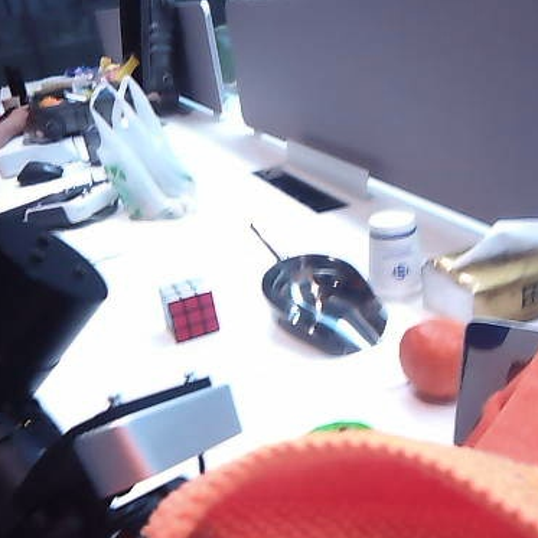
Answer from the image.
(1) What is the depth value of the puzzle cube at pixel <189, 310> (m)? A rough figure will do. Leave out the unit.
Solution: 0.78
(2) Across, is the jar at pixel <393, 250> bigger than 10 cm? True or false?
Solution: False
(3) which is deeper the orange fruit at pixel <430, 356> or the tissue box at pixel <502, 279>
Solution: tissue box
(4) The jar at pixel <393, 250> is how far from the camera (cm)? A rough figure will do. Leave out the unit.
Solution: 77
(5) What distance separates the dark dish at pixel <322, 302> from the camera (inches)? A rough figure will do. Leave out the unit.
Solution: 30
